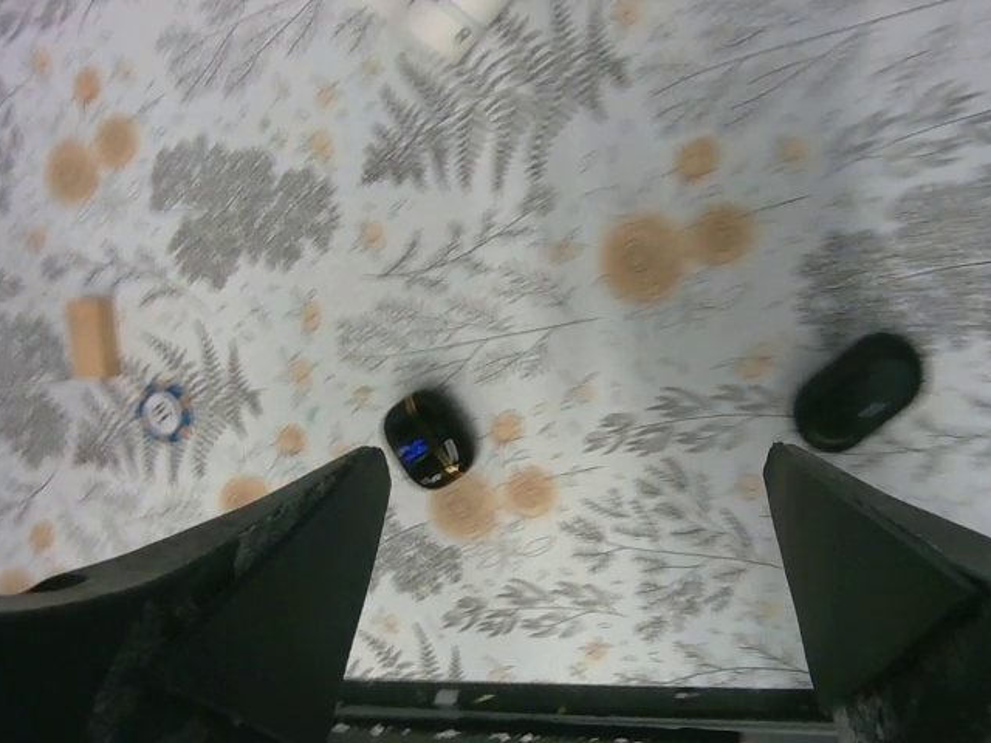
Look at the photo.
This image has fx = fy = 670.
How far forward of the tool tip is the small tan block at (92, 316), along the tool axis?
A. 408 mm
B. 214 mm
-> B. 214 mm
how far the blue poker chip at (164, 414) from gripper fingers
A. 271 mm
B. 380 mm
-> B. 380 mm
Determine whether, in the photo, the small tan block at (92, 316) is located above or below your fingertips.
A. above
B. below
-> A. above
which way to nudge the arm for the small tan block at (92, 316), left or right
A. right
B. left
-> B. left
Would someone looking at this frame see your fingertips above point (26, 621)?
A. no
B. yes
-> B. yes
